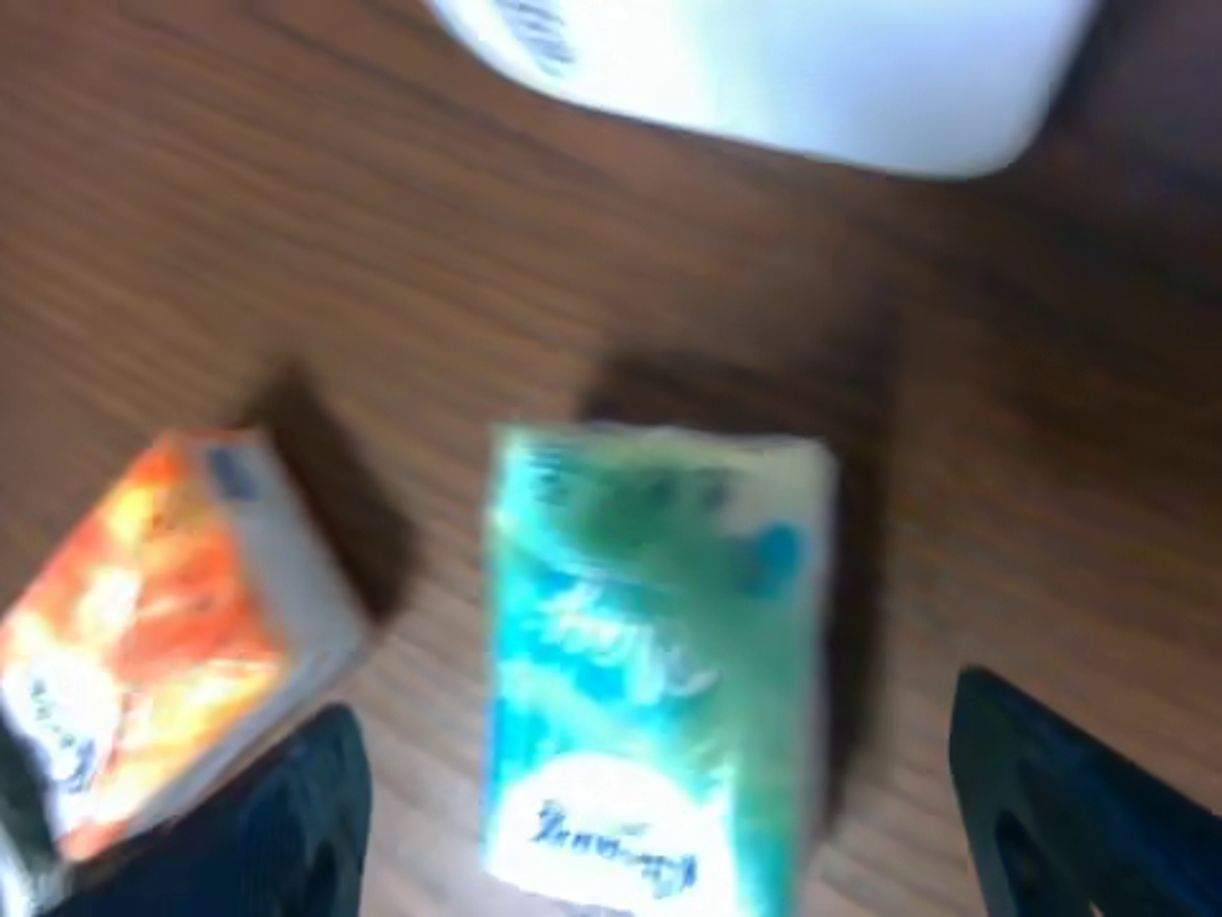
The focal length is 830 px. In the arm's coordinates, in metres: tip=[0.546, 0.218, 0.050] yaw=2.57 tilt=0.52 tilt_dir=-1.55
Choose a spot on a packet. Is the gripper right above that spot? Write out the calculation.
Packet: pixel (655, 523)
Going straight down, the gripper lands at: (677, 707)
Error right in the image ≈ -0.003 m
Error up in the image ≈ 0.025 m
Image right, in the arm's axes = (cos(yaw), sin(yaw)) = (cos(2.57), sin(2.57)) = (-0.841, 0.541)
Image up, in the arm's axes = (-sin(yaw), cos(yaw)) = (-0.541, -0.841)
Move = error right · image right + error up · image up = -0.003 · (-0.841, 0.541) + 0.025 · (-0.541, -0.841) = (-0.011, -0.023) m
New position = tip + move = (0.546, 0.218) + (-0.011, -0.023) = (0.535, 0.195) m
Distance to move = √((-0.011)² + (-0.023)²) = 0.025 m
Lined up (within 0.02 m)? 0.025 ≥ 0.02, so no
